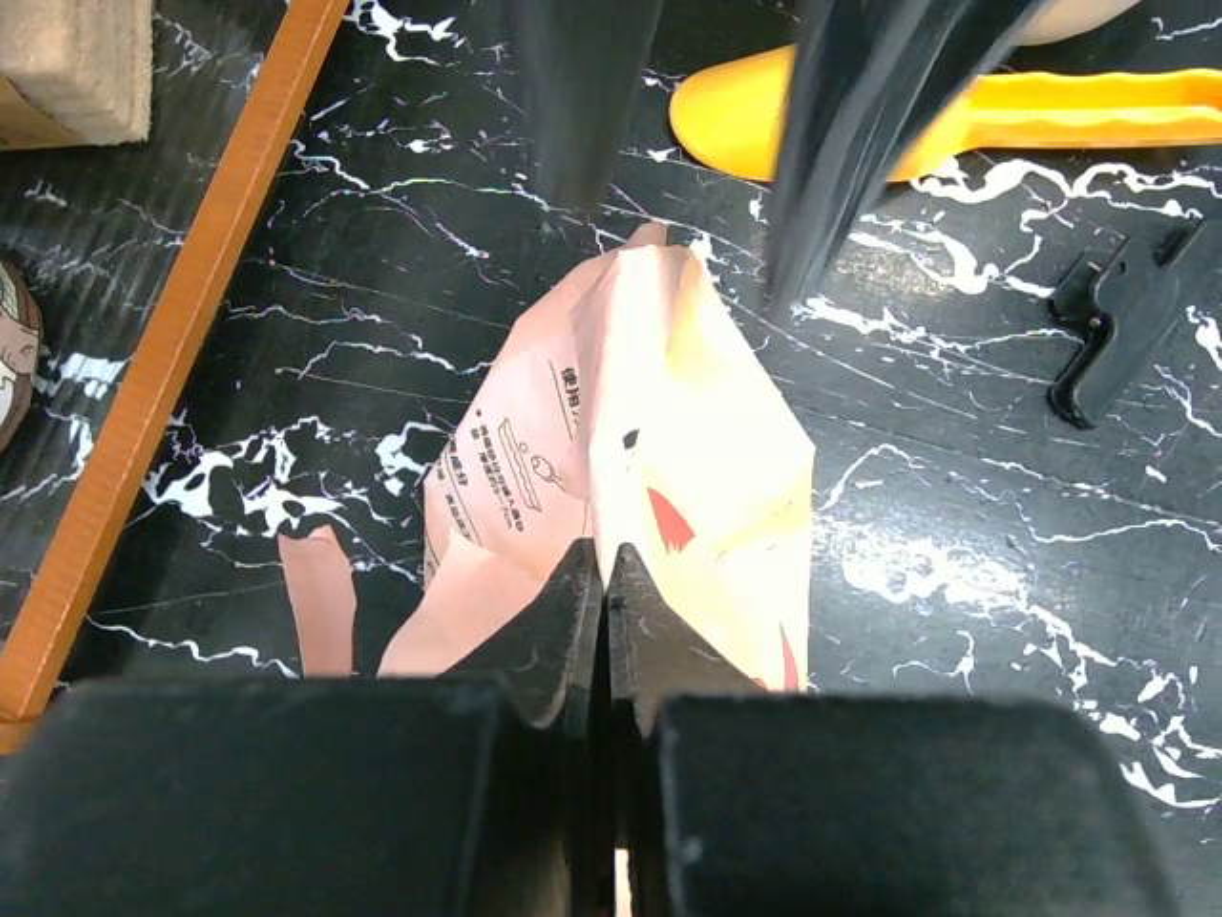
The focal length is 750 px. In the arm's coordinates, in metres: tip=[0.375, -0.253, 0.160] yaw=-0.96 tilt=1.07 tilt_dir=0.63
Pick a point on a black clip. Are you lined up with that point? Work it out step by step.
Black clip: pixel (1127, 306)
Going straight down, the gripper lands at: (619, 590)
Gap right in the picture ≈ 0.199 m
Gap up in the picture ≈ 0.112 m
Picture right, in the arm's axes = (cos(yaw), sin(yaw)) = (cos(-0.96), sin(-0.96)) = (0.574, -0.819)
Picture up, in the arm's axes = (-sin(yaw), cos(yaw)) = (0.819, 0.574)
Move = gap right × picture right + gap up × picture up = 0.199 × (0.574, -0.819) + 0.112 × (0.819, 0.574) = (0.206, -0.099) m
Target = tip + move = (0.375, -0.253) + (0.206, -0.099) = (0.581, -0.352) m
Length of the move = √(0.206² + (-0.099)²) = 0.229 m
Lined up (within 0.02 m)? 0.229 ≥ 0.02, so no
